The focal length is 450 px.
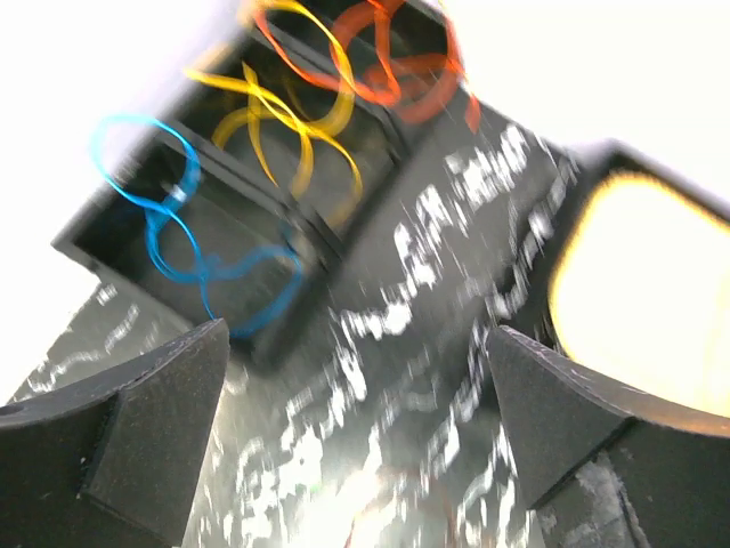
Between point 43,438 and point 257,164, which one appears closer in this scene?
point 43,438

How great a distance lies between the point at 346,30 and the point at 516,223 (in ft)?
0.90

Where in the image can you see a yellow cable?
(299,129)

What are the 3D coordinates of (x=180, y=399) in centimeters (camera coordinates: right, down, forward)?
(-4.6, 3.0, 10.9)

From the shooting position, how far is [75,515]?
7.2 cm

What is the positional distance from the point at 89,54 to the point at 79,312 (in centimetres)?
20.7

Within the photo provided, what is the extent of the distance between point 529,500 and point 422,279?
0.33 meters

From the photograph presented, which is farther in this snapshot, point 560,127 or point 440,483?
point 560,127

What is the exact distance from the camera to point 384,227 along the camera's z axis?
0.44 meters

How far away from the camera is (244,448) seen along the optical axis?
1.228ft

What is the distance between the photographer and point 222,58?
0.37m

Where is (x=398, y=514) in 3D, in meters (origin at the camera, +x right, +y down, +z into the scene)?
(0.028, 0.203, 0.381)

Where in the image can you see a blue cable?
(171,228)

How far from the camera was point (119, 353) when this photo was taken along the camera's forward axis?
375 millimetres

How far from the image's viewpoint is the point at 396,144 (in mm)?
401

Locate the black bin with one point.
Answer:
(274, 348)

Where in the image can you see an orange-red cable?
[383, 47]

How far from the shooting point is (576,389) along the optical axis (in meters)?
0.09

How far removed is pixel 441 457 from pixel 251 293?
22.5cm

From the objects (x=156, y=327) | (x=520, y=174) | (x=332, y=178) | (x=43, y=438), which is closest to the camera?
(x=43, y=438)

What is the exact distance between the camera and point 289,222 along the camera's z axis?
1.138 feet
